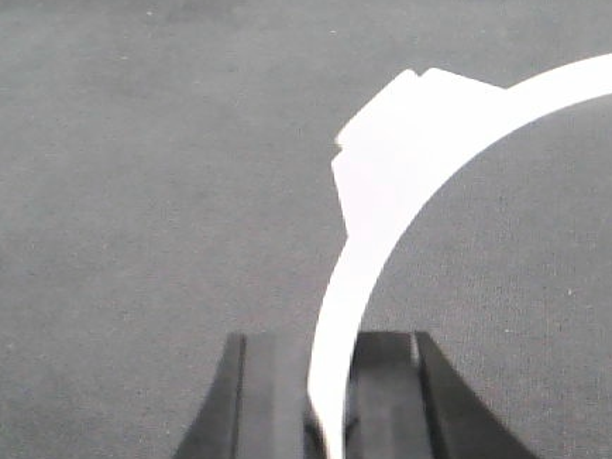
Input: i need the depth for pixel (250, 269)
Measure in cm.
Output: Looks like 53.0 centimetres.
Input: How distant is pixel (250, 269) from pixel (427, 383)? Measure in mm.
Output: Best guess: 433 millimetres.
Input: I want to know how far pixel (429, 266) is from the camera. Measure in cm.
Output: 50.0 centimetres, roughly.
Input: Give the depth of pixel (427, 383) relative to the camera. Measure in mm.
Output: That's 101 millimetres.
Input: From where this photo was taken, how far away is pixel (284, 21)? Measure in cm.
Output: Depth: 82.4 centimetres.
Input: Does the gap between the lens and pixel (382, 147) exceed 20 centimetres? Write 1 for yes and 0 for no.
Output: 0
